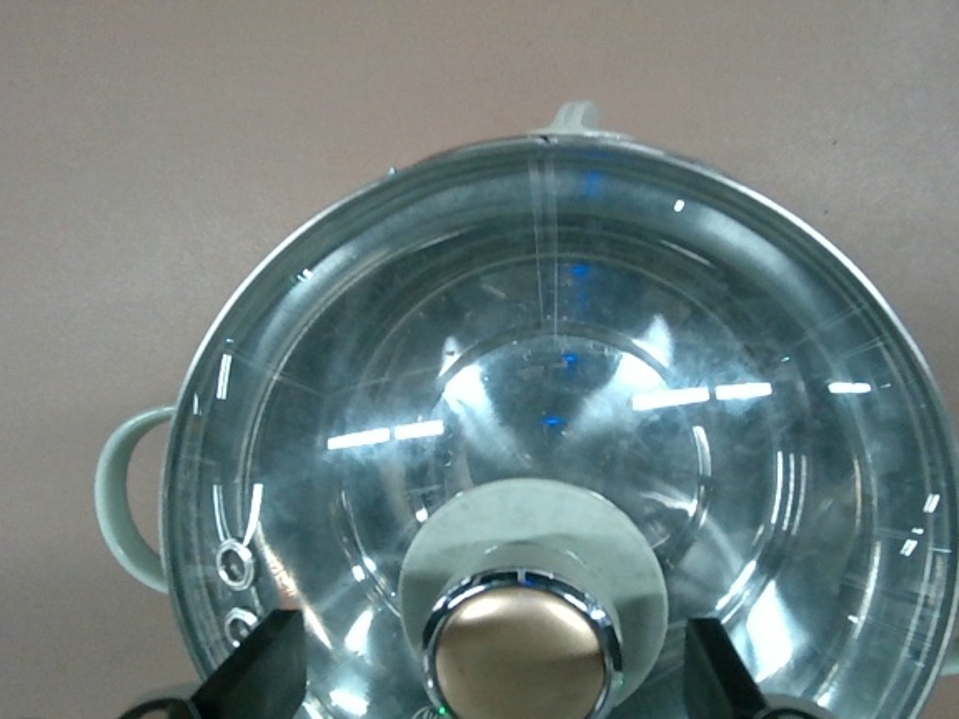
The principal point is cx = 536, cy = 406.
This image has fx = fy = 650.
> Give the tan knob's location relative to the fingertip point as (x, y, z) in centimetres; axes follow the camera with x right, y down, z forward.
0.7, -0.6, -2.8
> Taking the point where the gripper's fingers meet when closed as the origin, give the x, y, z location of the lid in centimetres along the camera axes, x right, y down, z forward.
2.6, -9.0, 3.3
